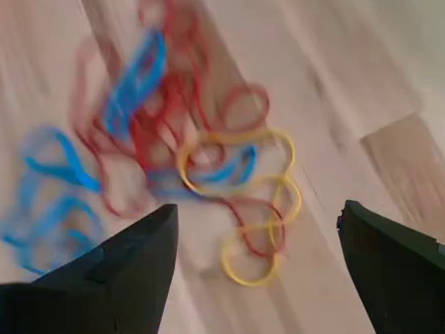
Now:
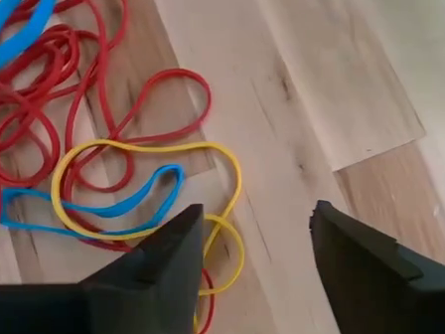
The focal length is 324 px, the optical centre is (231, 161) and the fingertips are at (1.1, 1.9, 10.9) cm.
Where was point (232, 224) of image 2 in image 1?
[291, 179]
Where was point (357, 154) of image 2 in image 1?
[373, 126]
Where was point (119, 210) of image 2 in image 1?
[219, 177]
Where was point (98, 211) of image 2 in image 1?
[205, 179]
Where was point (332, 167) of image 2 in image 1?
[356, 137]
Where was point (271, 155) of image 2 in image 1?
[313, 133]
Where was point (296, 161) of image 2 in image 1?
[330, 136]
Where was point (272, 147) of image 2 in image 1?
[313, 128]
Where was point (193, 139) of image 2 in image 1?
[260, 129]
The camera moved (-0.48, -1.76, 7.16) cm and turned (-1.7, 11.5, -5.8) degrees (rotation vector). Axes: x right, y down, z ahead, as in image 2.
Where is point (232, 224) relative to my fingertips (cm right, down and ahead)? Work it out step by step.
Match in image 1: (291, 179)
Lens distortion: small
Without the rotation = (291, 179) rotated by (1.7, -11.5, 5.8) degrees = (224, 172)
Disparity in y = 172 - 224 = -52 px
Pixels from centre = 172 - 161 = 11 px
Depth = (focal length × move down - pixels from centre × move ahead) / disparity = (324 × (-1.76) - 11 × 7.16) / (-52) = (-570.24 - 78.76) / (-52) = -649 / (-52) = 12.5 cm
Right of the camera = (x - centre x) × depth / focal length = (232 - 231) × 12.5 / 324 = 0.0 cm
Down from the camera = (y - centre y) × depth / focal length = (224 - 161) × 12.5 / 324 = 2.4 cm
Offset = (right, down, depth) - fingertips = (0.0, 2.4, 12.5) - (1.1, 1.9, 10.9) = (-1.1, 0.5, 1.6) cm
Would the fingertips close on that exact spot? maybe
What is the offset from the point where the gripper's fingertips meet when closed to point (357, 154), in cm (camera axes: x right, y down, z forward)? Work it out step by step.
Match in image 1: (373, 126)
Lens distortion: small
Without the rotation = (373, 126) rotated by (1.7, -11.5, 5.8) degrees = (304, 129)
Disparity in x = 304 - 357 = -53 px
Pixels from centre = 304 - 231 = 73 px
Depth = (focal length × move right - pixels from centre × move ahead) / disparity = (324 × (-0.48) - 73 × 7.16) / (-53) = (-155.52 - 522.68) / (-53) = -678.2 / (-53) = 12.8 cm
Right of the camera = (x - centre x) × depth / focal length = (357 - 231) × 12.8 / 324 = 5.0 cm
Down from the camera = (y - centre y) × depth / focal length = (154 - 161) × 12.8 / 324 = -0.3 cm
Offset = (right, down, depth) - fingertips = (5.0, -0.3, 12.8) - (1.1, 1.9, 10.9) = (3.9, -2.2, 1.9) cm
Would the fingertips close on that exact spot? no
